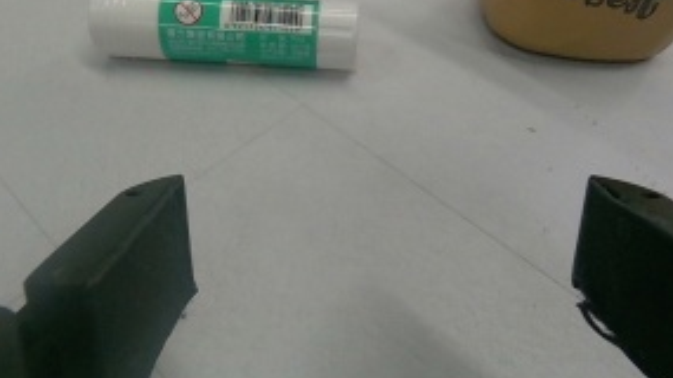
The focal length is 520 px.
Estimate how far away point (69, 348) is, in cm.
6.5
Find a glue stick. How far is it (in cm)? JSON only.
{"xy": [220, 27], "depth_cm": 18.2}
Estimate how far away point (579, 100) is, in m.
0.198
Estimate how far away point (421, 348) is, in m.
0.134
